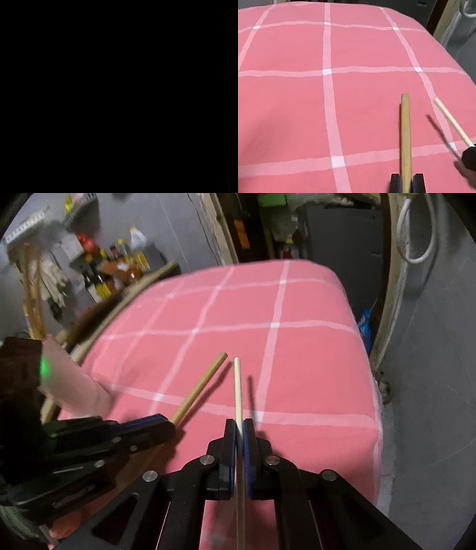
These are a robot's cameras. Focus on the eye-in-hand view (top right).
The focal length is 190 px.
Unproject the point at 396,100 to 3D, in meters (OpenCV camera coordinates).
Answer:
(0.038, 0.004, 0.186)

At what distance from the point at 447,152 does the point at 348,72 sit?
12.9cm

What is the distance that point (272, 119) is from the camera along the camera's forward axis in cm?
15.3

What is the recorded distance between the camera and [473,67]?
0.776 m

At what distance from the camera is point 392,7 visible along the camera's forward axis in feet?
3.496

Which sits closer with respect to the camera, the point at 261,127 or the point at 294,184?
the point at 294,184

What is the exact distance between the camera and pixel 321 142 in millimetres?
145

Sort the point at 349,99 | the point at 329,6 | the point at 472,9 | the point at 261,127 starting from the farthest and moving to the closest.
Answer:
the point at 472,9
the point at 329,6
the point at 349,99
the point at 261,127

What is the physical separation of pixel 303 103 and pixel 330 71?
0.051m

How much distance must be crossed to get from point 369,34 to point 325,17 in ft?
0.266

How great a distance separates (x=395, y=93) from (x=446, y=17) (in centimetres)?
78.5

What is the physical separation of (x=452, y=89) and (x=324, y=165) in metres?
0.173

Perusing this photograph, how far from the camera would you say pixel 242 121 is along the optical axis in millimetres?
146

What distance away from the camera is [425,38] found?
293mm

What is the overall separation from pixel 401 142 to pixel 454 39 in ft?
2.860

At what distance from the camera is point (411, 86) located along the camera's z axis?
0.670 feet

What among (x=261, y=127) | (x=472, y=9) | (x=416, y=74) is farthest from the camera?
(x=472, y=9)

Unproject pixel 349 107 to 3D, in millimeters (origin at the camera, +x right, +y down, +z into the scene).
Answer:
(-7, 10, 174)

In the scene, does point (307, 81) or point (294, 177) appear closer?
point (294, 177)

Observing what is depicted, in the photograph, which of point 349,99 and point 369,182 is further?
point 349,99

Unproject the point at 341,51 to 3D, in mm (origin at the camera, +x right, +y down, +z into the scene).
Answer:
(-20, -54, 230)

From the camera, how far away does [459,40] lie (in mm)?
830

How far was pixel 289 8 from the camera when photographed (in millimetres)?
304
